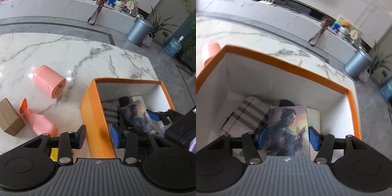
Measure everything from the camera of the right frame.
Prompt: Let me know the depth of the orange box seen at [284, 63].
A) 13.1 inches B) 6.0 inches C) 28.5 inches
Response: B)

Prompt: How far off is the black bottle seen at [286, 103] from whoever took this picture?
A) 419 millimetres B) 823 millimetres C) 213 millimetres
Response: C)

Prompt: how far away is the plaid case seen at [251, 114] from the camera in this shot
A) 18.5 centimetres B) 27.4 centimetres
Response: A)

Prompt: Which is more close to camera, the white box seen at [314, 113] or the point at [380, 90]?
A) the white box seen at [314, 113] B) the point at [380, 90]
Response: A)

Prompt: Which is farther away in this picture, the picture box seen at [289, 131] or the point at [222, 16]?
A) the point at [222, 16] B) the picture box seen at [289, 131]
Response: A)

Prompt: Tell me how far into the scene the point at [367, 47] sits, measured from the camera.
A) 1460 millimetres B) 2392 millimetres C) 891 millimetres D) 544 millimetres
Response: A)

